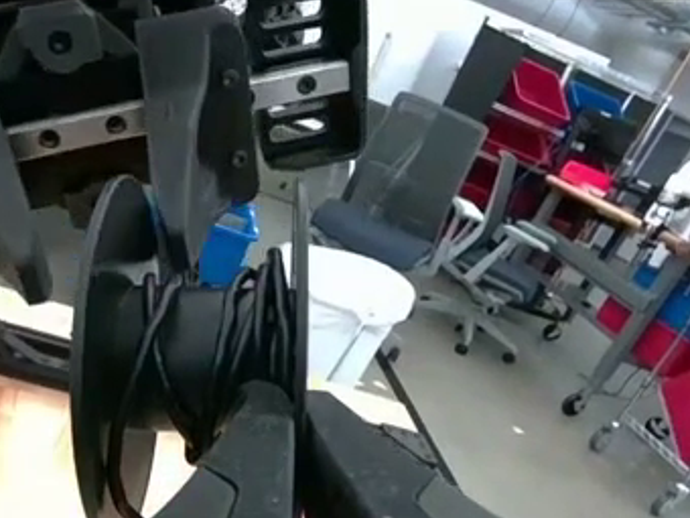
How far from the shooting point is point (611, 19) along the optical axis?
5338 mm

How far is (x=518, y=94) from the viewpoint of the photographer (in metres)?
4.516

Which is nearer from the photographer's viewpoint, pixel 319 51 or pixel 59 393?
pixel 319 51

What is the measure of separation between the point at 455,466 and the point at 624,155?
9.814 feet

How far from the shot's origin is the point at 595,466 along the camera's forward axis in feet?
9.957

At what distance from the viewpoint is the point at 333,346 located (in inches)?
74.91

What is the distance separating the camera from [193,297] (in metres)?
0.121

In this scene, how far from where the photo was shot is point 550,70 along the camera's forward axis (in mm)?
4979

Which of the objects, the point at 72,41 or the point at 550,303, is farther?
the point at 550,303

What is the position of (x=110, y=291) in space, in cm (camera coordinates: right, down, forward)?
(-4.3, 0.6, 11.6)

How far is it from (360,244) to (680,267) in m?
1.557

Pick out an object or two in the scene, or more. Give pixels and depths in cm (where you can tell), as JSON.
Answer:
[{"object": "thin black cord", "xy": [220, 344]}, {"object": "black spool", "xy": [120, 368], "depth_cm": 11.4}]

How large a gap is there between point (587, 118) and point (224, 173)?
483.7 centimetres

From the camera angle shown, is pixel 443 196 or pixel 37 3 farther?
pixel 443 196

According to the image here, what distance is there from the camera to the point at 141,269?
0.422 feet

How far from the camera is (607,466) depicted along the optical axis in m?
3.090

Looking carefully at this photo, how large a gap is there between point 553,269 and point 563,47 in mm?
1820

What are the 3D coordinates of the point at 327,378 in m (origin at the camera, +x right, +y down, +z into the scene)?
(-0.058, 0.361, 1.978)
